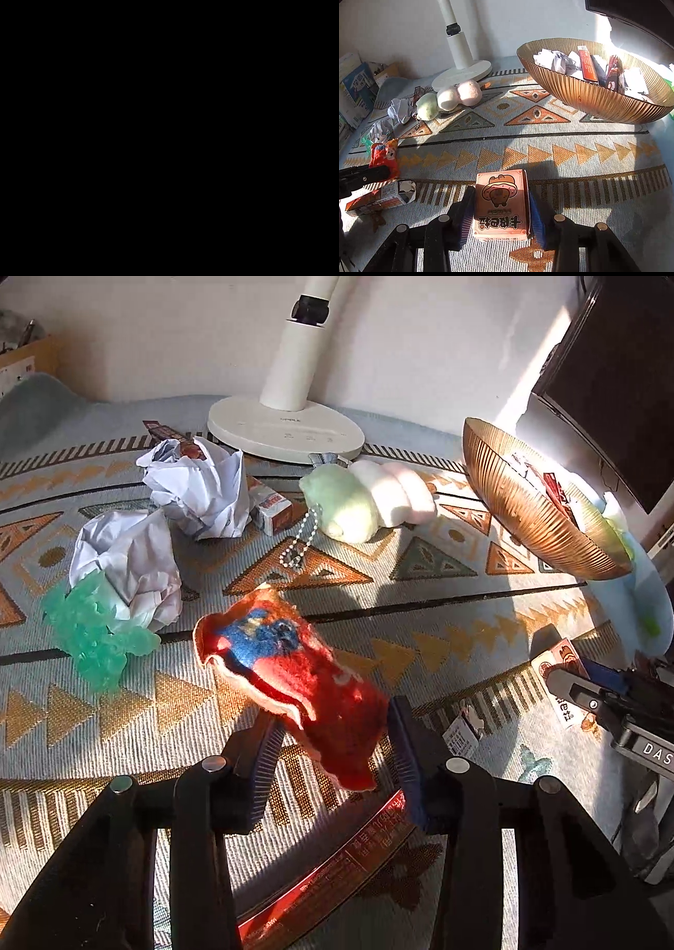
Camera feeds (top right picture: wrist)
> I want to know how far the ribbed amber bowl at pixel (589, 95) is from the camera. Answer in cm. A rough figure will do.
11 cm
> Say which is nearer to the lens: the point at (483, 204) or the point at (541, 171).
The point at (483, 204)
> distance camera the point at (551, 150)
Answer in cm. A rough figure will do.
15 cm
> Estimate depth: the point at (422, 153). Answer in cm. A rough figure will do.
18 cm
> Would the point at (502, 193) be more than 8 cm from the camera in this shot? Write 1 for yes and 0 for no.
1
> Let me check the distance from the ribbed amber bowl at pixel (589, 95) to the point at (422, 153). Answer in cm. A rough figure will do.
21 cm
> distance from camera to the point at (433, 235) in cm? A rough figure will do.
5 cm
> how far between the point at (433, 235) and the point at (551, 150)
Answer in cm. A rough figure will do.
13 cm
